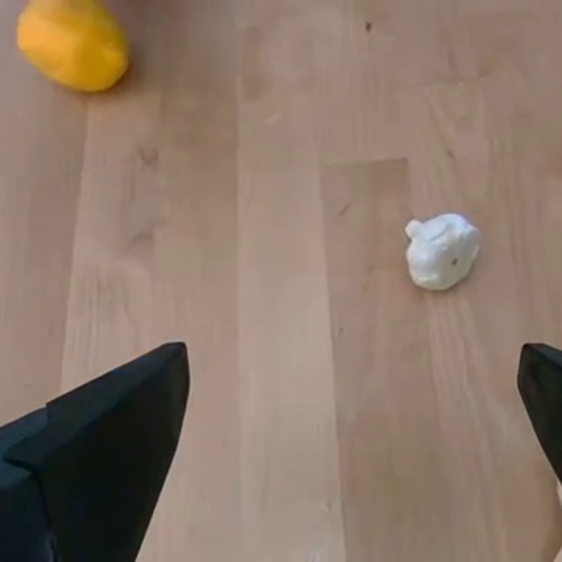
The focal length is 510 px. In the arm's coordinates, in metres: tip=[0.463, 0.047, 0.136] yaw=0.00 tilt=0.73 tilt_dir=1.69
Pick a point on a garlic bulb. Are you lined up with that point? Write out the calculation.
Garlic bulb: pixel (442, 250)
Where the gripper would land if it went straight down: (368, 432)
Error right in the picture ≈ 0.037 m
Error up in the picture ≈ 0.075 m
Picture right, in the arm's axes = (cos(yaw), sin(yaw)) = (cos(0.00), sin(0.00)) = (1.000, 0.000)
Picture up, in the arm's axes = (-sin(yaw), cos(yaw)) = (0.000, 1.000)
Move = error right × picture right + error up × picture up = 0.037 × (1.000, 0.000) + 0.075 × (0.000, 1.000) = (0.037, 0.075) m
Target = tip + move = (0.463, 0.047) + (0.037, 0.075) = (0.500, 0.122) m
Length of the move = √(0.037² + 0.075²) = 0.084 m
Lined up (within 0.02 m)? 0.084 ≥ 0.02, so no
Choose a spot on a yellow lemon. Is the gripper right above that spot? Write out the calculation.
Yellow lemon: pixel (71, 38)
Where the gripper would land if it went straight down: (368, 432)
Error right in the picture ≈ -0.153 m
Error up in the picture ≈ 0.204 m
Picture right, in the arm's axes = (cos(yaw), sin(yaw)) = (cos(0.00), sin(0.00)) = (1.000, 0.000)
Picture up, in the arm's axes = (-sin(yaw), cos(yaw)) = (0.000, 1.000)
Move = error right × picture right + error up × picture up = -0.153 × (1.000, 0.000) + 0.204 × (0.000, 1.000) = (-0.153, 0.204) m
Target = tip + move = (0.463, 0.047) + (-0.153, 0.204) = (0.310, 0.251) m
Length of the move = √((-0.153)² + 0.204²) = 0.255 m
Lined up (within 0.02 m)? 0.255 ≥ 0.02, so no
